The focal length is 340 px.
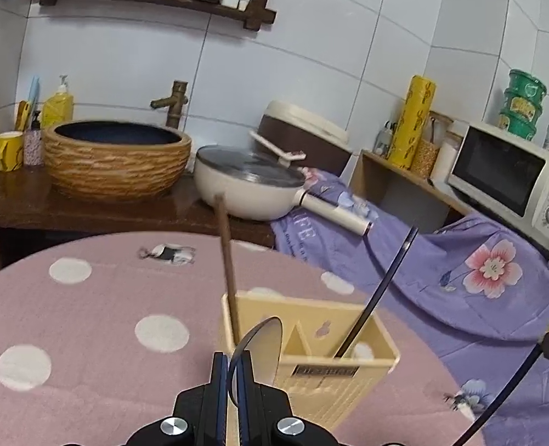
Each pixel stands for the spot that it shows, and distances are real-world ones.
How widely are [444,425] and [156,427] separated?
470 mm

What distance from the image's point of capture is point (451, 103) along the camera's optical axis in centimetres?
112.8

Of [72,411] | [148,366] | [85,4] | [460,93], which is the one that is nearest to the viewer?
[72,411]

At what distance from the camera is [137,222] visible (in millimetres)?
663

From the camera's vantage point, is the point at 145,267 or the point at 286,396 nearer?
the point at 286,396

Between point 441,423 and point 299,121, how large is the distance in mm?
830

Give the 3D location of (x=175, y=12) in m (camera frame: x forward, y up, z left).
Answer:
(0.887, 0.682, 0.284)

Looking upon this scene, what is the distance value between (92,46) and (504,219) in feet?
4.337

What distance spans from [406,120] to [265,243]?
76.4 centimetres

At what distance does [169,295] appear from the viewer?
473 mm

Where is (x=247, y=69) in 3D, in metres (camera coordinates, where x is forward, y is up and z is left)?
(1.050, 0.518, 0.078)

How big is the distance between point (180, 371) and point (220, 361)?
287 mm

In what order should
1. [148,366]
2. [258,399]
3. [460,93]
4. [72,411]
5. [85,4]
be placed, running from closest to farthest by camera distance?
[258,399], [72,411], [148,366], [85,4], [460,93]

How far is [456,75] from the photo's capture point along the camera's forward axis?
1.097 meters

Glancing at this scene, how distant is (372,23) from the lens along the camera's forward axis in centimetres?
110.2

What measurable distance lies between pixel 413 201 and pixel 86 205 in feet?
3.685

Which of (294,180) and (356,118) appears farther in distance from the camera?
(356,118)

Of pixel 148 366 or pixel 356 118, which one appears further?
pixel 356 118

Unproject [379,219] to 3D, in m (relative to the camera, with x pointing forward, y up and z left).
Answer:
(0.883, 0.015, -0.283)

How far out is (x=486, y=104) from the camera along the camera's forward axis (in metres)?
0.976

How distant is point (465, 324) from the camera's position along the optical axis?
2.172 ft

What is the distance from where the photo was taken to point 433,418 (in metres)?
0.380

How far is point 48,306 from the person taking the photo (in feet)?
1.203
